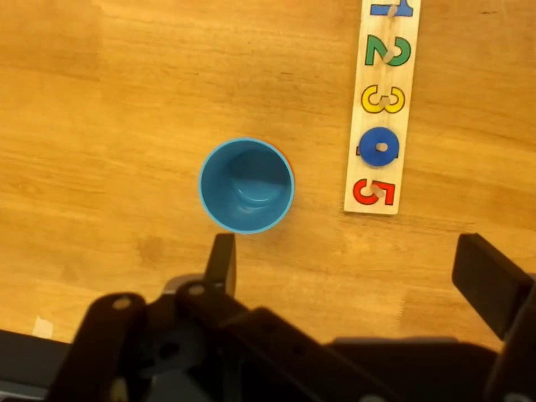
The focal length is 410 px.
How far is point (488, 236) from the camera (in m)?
0.412
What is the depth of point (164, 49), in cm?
41.9
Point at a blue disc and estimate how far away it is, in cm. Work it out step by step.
Location: (378, 135)
Opposite edges: (358, 147), (399, 147)
Apparent span = 399 - 358 = 41 px
Actual span: about 3.8 cm
Distance = focal length * actual span / apparent span = 410 * 3.8 / 41 = 38.0 cm
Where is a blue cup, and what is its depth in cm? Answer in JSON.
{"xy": [247, 173], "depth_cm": 42.3}
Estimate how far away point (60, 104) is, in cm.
43.8
